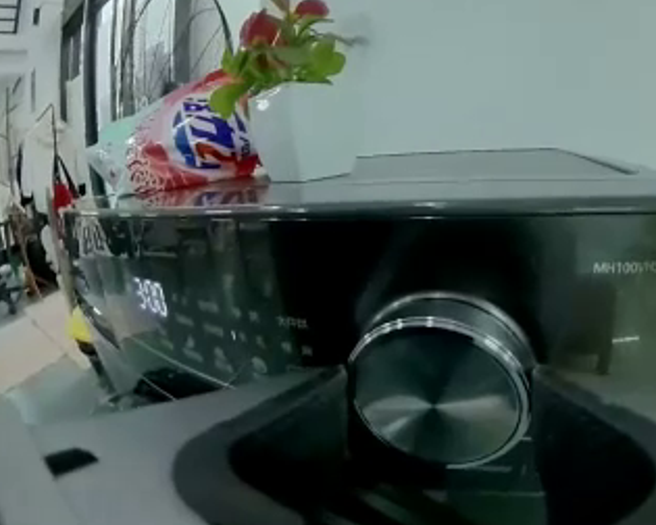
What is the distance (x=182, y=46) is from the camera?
1645mm

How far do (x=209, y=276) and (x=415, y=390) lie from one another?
11.1 cm

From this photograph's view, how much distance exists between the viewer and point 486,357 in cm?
8.6

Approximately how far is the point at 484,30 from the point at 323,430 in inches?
36.30

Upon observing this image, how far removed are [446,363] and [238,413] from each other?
6.1 centimetres

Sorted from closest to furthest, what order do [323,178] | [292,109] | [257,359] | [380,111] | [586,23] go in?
[257,359] < [292,109] < [323,178] < [586,23] < [380,111]

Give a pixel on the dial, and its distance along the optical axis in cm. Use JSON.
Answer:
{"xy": [442, 390], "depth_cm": 9.6}

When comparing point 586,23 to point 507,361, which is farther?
point 586,23

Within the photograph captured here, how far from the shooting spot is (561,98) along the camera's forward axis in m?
0.571

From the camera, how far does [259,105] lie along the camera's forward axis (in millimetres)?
227

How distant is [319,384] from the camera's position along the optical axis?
90 mm

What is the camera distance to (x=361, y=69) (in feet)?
2.781

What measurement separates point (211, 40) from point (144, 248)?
1.876m

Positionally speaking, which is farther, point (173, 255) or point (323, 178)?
point (323, 178)

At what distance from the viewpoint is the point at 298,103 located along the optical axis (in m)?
0.202

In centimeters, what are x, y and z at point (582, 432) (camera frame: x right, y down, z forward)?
(5.3, 4.2, 5.2)

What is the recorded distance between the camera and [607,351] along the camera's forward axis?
0.080m

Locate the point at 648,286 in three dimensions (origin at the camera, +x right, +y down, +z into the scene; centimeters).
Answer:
(10.1, 1.2, 6.8)
